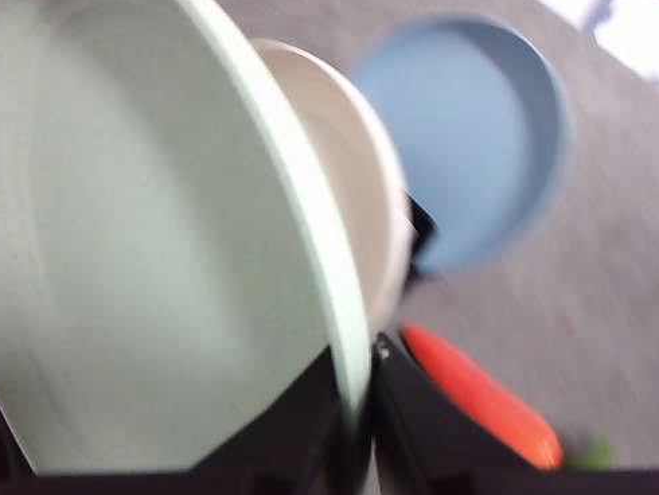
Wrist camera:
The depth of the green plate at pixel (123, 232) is 18.6 cm.
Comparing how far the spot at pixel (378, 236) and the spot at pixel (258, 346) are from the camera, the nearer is the spot at pixel (258, 346).
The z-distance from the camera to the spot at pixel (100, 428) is 21.4 cm.
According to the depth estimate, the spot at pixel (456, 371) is 45.0 cm from the camera.
